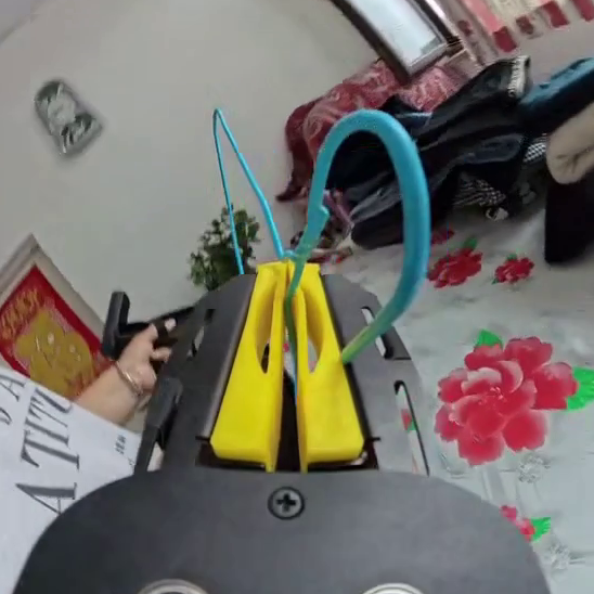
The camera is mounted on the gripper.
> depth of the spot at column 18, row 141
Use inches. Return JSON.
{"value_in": 48.2}
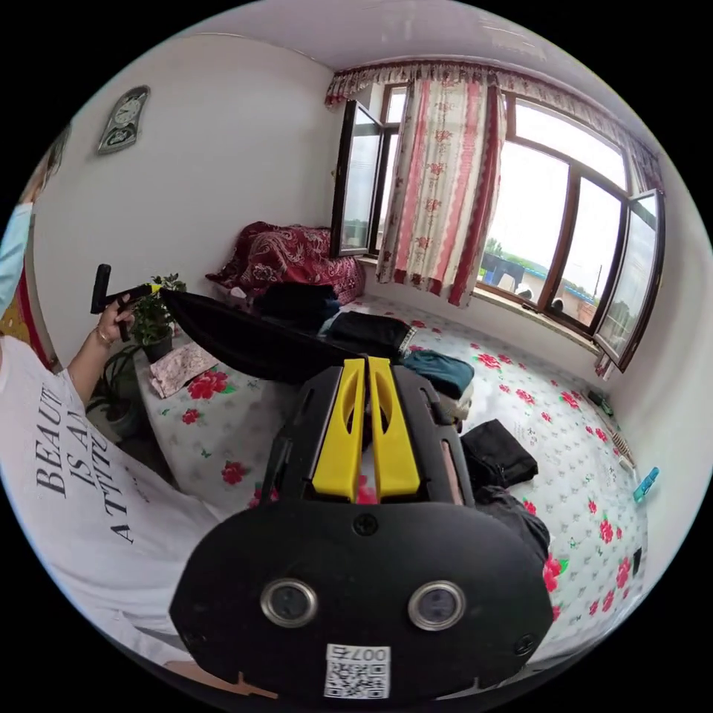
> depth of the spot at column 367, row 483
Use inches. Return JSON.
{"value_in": 22.5}
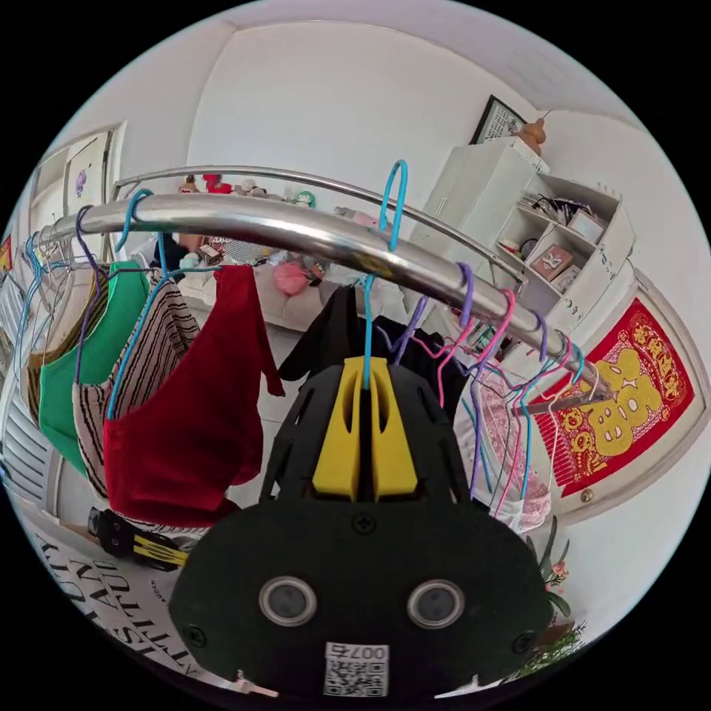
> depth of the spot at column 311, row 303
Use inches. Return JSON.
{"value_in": 64.7}
